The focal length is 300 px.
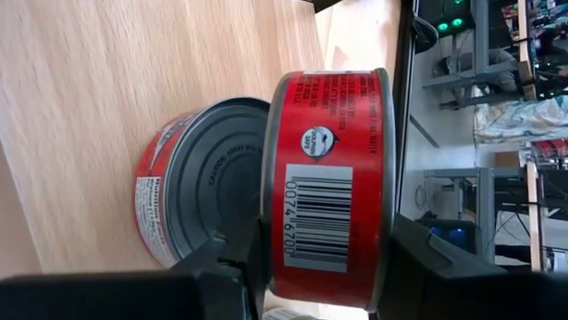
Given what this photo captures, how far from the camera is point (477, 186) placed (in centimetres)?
254.2

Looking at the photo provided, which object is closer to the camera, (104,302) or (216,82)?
(104,302)

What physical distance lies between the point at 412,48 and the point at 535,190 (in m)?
2.442

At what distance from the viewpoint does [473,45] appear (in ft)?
9.393

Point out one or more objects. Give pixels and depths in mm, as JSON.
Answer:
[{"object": "red-labelled tin", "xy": [327, 183], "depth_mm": 76}]

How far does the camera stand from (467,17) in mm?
2893

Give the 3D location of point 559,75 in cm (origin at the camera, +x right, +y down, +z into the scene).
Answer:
(240.0, -73.8, 266.8)

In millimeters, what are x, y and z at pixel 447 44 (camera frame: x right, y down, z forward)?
(1837, -1298, 3414)

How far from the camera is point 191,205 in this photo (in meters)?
0.111

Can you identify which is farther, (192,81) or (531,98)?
(531,98)

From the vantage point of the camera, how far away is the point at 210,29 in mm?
163

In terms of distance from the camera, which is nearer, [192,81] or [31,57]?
[31,57]

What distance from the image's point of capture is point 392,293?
0.075m

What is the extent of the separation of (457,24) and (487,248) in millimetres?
2116

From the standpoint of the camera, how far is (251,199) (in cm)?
12.4

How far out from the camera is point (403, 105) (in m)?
0.422

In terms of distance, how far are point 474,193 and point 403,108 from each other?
2799 mm

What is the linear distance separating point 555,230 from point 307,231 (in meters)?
3.157
